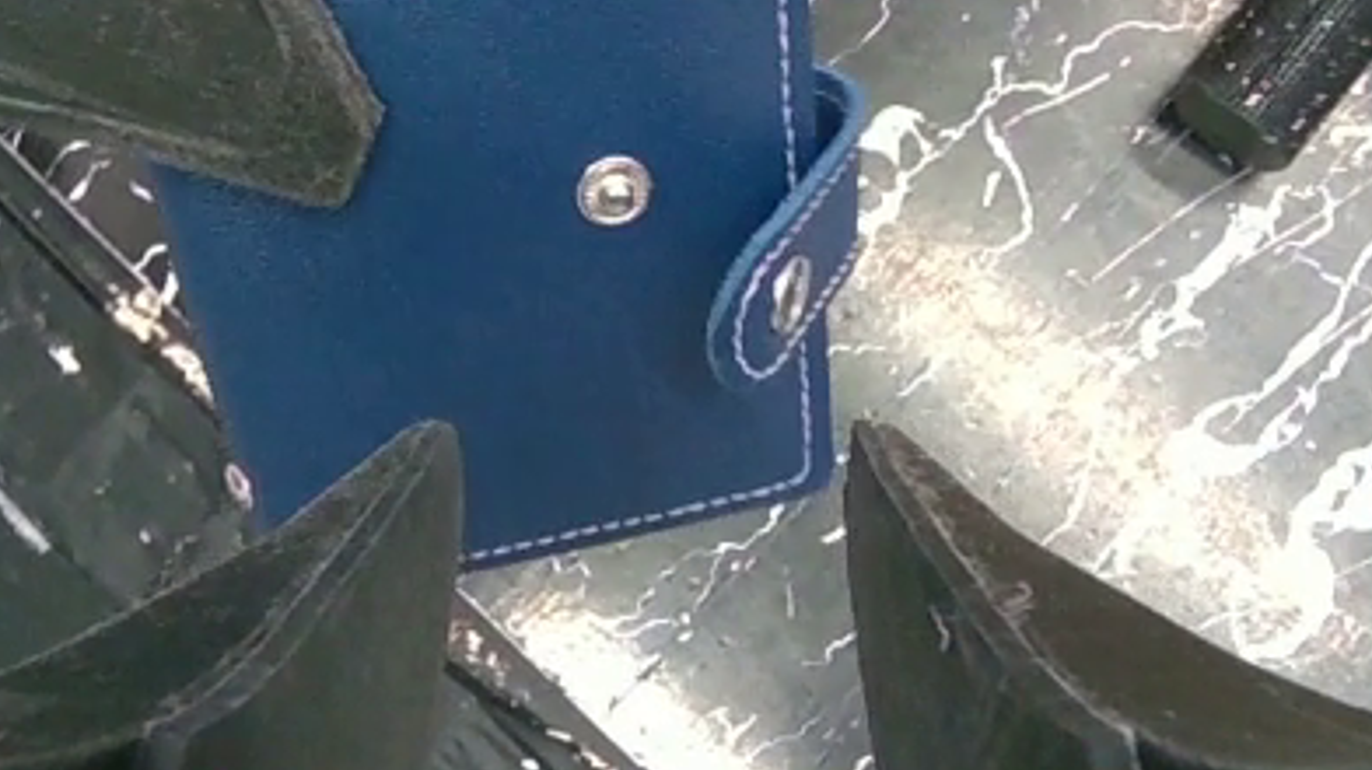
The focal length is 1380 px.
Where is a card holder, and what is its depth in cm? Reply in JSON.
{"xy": [586, 253], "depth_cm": 16.4}
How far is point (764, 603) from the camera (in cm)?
41.0
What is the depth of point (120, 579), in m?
0.432
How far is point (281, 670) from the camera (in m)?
0.083
